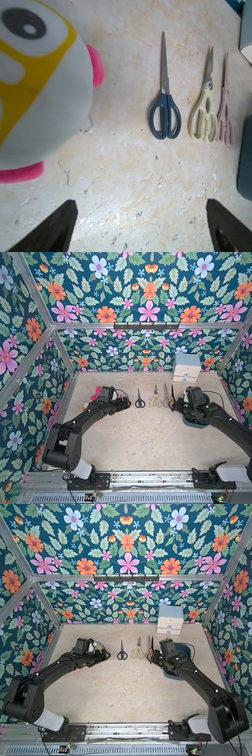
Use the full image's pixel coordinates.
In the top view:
Along the gripper's own up/down axis, how far is the plush toy @ <14, 87> from the gripper's pointing line?
Up by 7.2 cm
Could you tell me how far to the left or right the pink shears @ <225, 122> is from the fingers?
Right by 19.2 cm
The plush toy @ <14, 87> - right of the hand or not?
Nope
How far does the hand have to reach forward to get level with the pink shears @ <225, 122>?
23.9 cm
How far in front of the tool tip does the plush toy @ <14, 87> sit along the gripper's pointing direction, ignoring sideways offset?
1.4 cm
